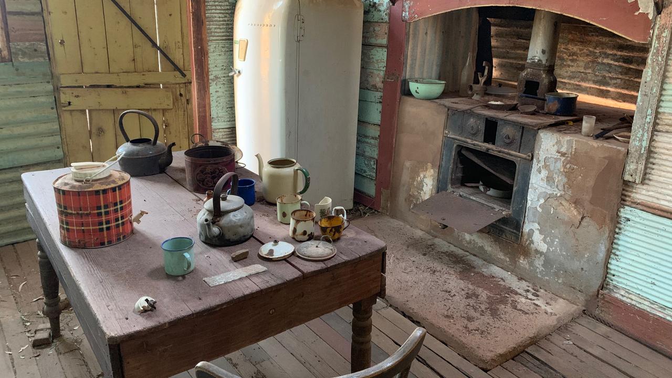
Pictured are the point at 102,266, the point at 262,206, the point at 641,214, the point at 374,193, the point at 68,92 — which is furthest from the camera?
the point at 374,193

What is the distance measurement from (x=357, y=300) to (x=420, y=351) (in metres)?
0.99

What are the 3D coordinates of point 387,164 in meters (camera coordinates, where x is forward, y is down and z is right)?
(4.50, -0.21, 0.44)

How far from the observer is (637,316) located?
117 inches

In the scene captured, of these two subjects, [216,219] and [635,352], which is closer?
[216,219]

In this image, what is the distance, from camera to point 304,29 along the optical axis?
3.98 m

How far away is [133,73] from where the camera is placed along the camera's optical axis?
4062 millimetres

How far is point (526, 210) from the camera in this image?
3.48 m

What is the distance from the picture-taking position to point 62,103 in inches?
152

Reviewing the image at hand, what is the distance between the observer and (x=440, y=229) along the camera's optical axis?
4160mm

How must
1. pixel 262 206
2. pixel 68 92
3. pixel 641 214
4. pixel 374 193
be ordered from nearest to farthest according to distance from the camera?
pixel 262 206 → pixel 641 214 → pixel 68 92 → pixel 374 193

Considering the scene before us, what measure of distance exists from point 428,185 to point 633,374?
76.5 inches

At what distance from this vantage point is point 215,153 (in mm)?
2598

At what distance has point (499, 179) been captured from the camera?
404cm

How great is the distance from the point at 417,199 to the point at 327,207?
223 cm

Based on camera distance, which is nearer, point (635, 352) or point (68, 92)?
point (635, 352)

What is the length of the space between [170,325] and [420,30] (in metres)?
3.30

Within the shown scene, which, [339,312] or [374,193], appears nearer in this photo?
[339,312]

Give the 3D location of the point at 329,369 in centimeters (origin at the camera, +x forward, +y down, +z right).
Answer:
(267, 92, -3)

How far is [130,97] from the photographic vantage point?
409 cm

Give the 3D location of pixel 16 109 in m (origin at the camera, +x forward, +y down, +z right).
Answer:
(3.71, -0.56, -2.26)

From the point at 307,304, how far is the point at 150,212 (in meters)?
0.86

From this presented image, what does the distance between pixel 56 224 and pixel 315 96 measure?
247cm
